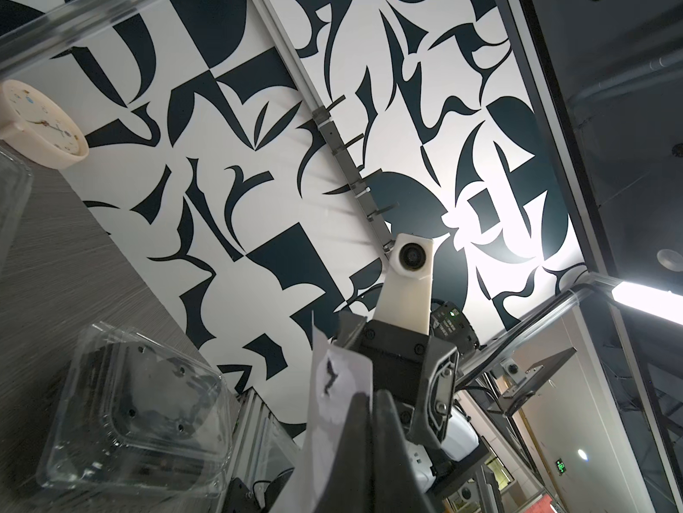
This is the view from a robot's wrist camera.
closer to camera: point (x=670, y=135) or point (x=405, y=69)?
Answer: point (x=405, y=69)
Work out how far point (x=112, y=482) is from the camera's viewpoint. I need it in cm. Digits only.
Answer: 29.3
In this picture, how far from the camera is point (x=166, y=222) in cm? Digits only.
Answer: 62.9
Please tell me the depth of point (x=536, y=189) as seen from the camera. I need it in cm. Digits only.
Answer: 70.8
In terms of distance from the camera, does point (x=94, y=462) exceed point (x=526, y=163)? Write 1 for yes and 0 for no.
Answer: 0
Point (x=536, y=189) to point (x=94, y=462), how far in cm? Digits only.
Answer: 90.6
